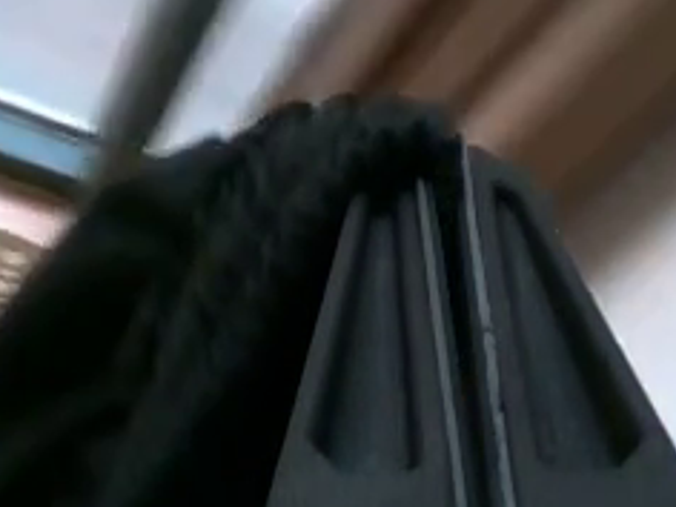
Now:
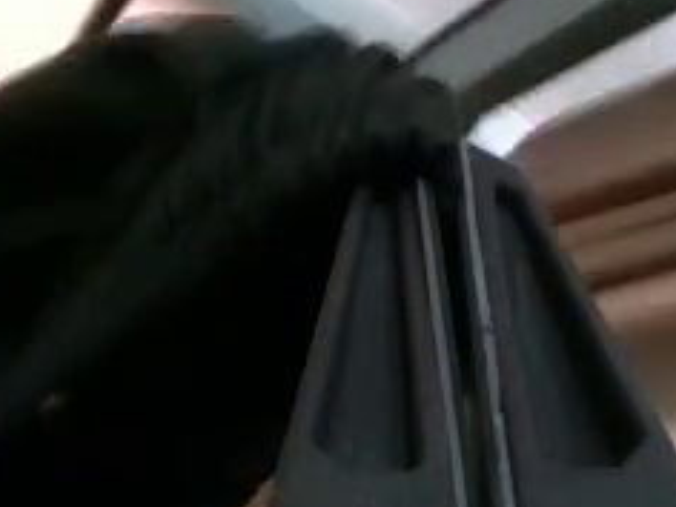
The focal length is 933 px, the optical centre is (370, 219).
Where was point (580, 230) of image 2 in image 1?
hidden
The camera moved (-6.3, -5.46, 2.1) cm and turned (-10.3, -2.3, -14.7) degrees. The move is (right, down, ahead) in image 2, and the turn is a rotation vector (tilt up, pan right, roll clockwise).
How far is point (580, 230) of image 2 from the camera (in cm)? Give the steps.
Same point in image 1: hidden, so can't triangulate
Depth ≈ 123.7 cm
